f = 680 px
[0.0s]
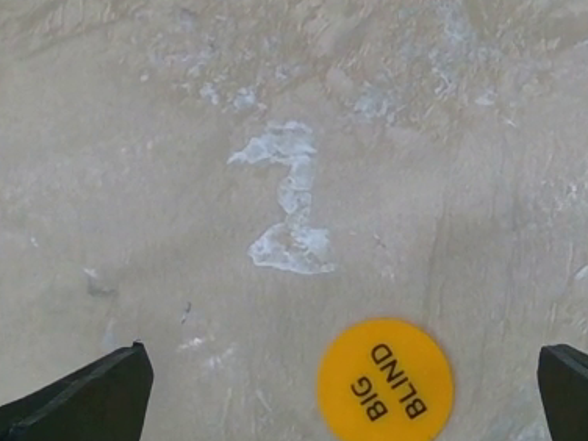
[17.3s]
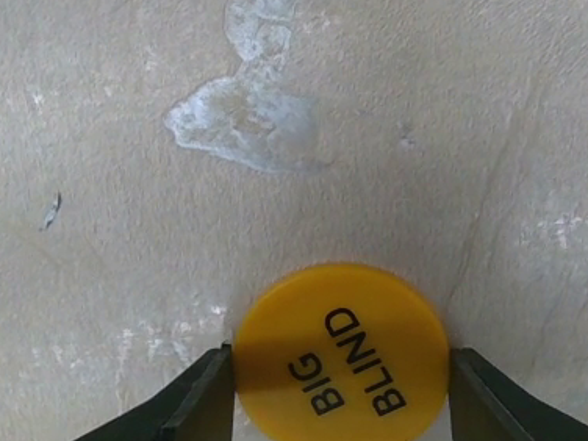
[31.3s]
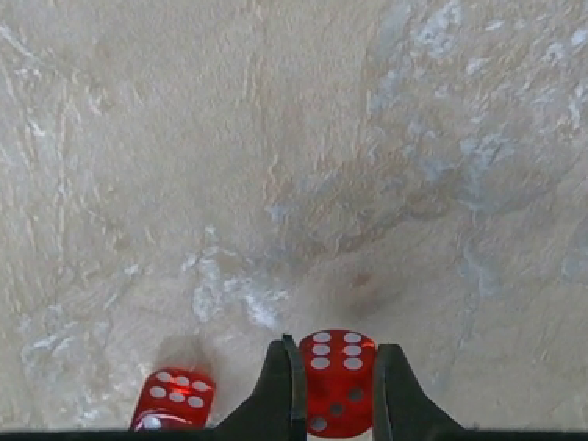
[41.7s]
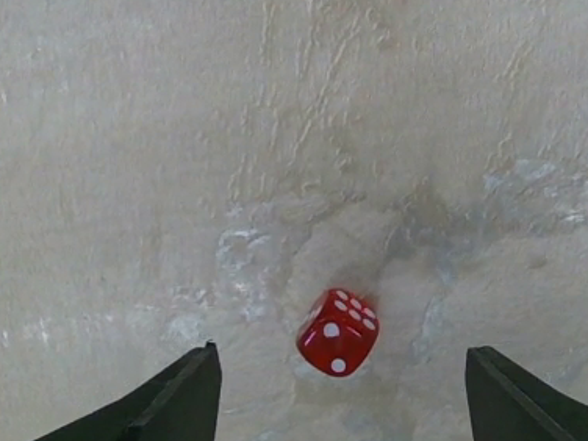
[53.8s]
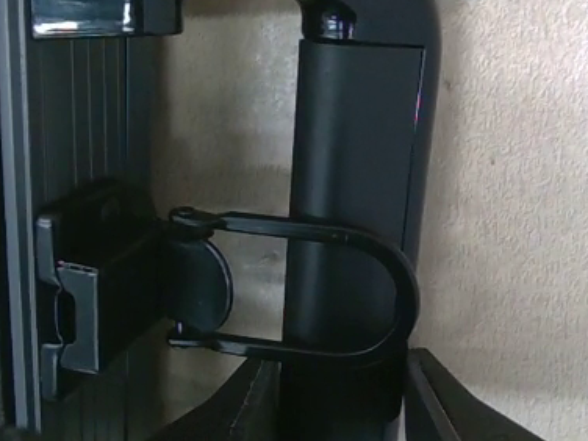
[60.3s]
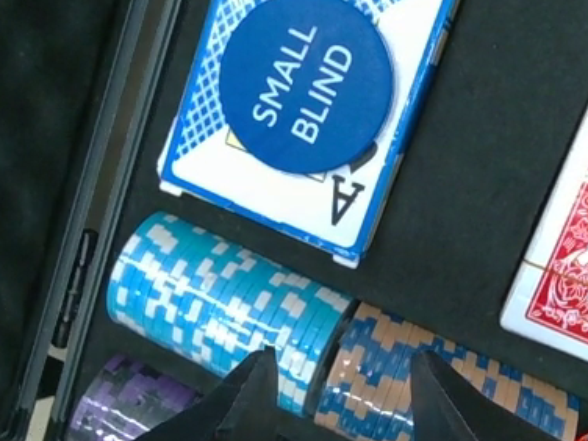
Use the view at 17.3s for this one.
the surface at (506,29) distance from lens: 128 millimeters.
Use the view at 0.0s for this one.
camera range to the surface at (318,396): 249 millimeters.
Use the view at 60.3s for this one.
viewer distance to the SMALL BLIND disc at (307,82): 181 millimeters.
